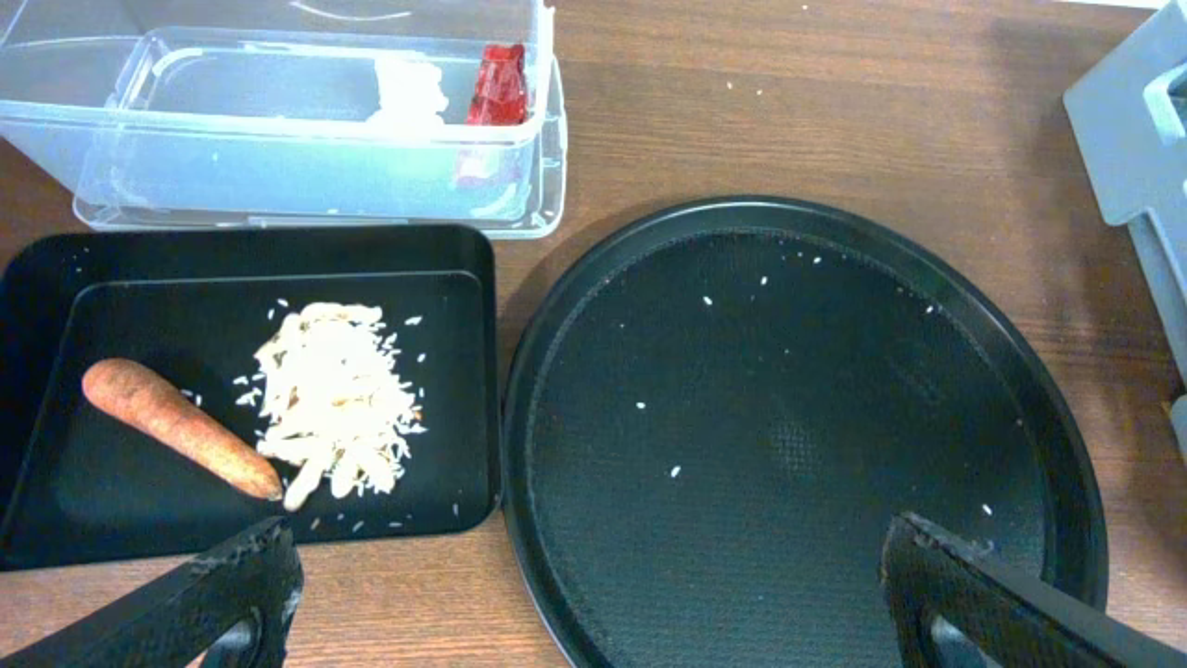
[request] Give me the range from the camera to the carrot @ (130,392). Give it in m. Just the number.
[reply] 0.315
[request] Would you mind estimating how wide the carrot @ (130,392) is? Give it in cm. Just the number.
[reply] 2.3
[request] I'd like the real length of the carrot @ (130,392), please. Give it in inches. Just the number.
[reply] 4.6
